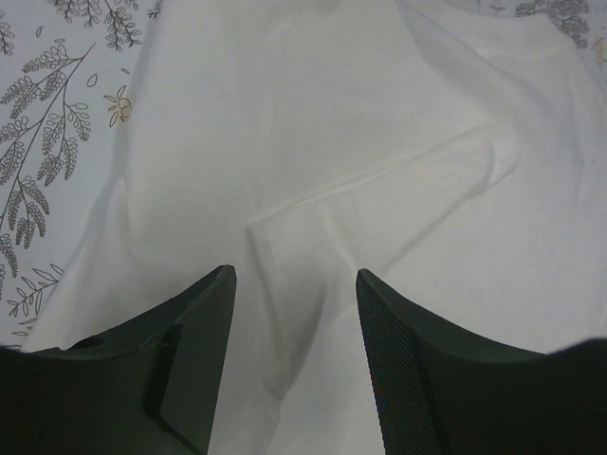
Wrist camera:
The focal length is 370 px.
- camera-to-surface at (521,57) distance: 24.4 cm
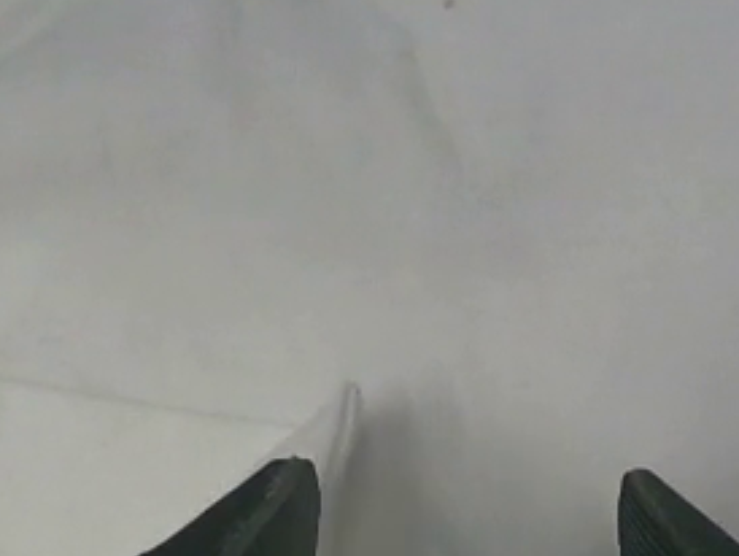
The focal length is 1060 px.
- camera-to-surface at (378,85) distance: 20.0 cm
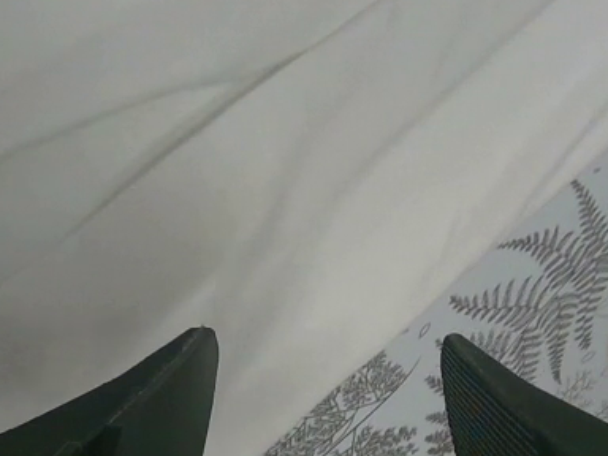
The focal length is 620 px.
- camera-to-surface at (410,181) distance: 22.1 cm
